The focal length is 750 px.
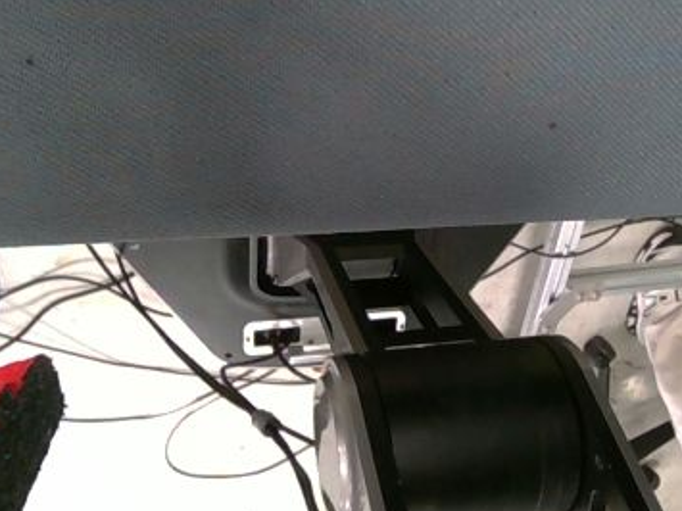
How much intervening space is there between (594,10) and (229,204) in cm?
8.4

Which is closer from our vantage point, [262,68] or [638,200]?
[262,68]

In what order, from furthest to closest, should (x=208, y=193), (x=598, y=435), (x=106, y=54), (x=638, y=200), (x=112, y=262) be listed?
(x=112, y=262) > (x=598, y=435) > (x=638, y=200) > (x=208, y=193) > (x=106, y=54)

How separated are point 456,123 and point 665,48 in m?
0.05

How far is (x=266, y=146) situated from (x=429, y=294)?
53.3cm

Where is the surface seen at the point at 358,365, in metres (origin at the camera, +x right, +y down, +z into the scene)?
(0.011, 0.069, 0.473)

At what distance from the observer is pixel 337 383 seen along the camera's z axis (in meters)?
0.48

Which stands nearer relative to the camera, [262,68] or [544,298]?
[262,68]

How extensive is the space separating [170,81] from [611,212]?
10.8 centimetres

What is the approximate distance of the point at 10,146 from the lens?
140mm

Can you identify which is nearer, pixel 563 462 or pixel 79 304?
pixel 563 462

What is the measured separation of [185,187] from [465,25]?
0.211 ft

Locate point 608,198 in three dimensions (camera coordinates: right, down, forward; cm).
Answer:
(6.4, -1.4, 17.6)

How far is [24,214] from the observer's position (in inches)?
5.90

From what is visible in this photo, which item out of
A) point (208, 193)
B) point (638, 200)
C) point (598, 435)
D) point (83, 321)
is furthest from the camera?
point (83, 321)

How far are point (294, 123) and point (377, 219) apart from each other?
31mm

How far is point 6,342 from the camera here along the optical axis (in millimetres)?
1299

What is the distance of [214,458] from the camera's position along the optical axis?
62.91 inches

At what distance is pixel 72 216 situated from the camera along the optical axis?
0.15 metres

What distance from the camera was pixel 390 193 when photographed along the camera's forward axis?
163 millimetres

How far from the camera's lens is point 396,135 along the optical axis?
154 mm

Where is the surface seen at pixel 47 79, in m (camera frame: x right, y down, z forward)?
(-0.053, -0.032, 0.133)

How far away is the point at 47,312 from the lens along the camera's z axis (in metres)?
1.27
